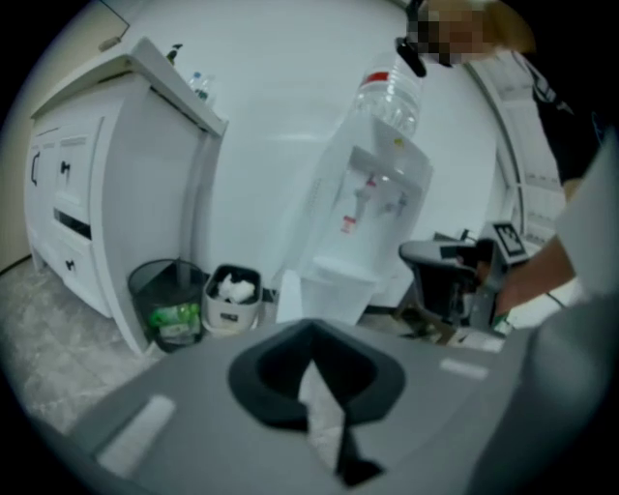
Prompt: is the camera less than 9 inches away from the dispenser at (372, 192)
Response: No

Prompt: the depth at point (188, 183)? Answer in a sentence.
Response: Point (188, 183) has a depth from the camera of 17.8 inches.

